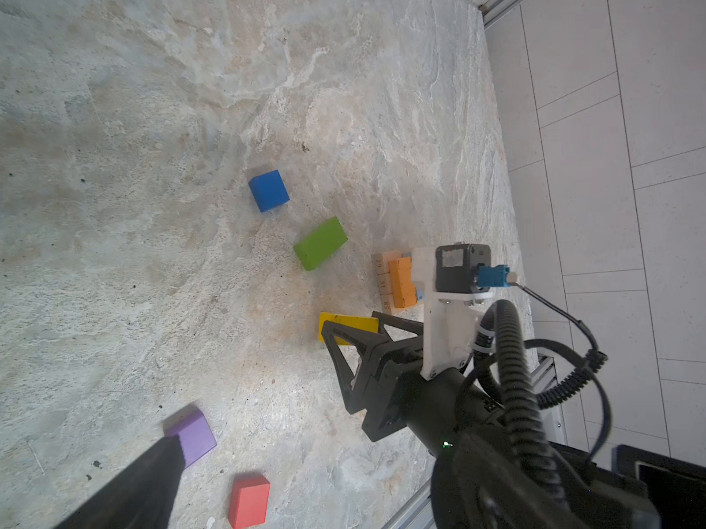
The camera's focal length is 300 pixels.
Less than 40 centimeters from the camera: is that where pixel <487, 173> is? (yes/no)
no
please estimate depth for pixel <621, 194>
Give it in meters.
0.635 meters
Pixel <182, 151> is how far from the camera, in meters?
0.249 meters
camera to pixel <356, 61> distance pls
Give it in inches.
16.2 inches
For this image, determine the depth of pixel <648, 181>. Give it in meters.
0.610 meters
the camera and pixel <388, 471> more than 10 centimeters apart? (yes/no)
yes
